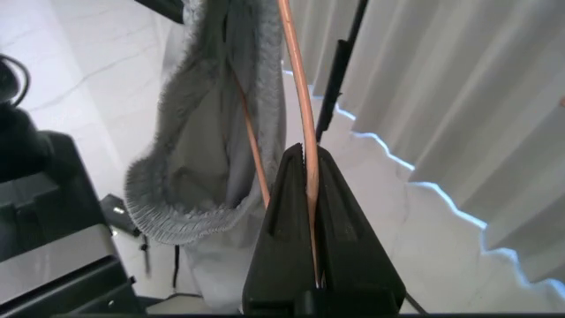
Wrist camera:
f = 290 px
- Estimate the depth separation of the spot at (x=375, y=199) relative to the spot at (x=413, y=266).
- I'd say 0.7 ft.
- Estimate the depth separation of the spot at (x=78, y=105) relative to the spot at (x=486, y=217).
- I'd say 0.8 ft.
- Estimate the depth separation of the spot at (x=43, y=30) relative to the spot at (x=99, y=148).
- I'd say 2.0 ft.
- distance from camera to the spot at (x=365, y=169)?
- It's about 4.8 ft away.
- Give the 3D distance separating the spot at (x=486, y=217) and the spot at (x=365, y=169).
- Roughly 1.9 ft.
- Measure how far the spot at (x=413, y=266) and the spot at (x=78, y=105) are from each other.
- Looks like 5.9 ft.
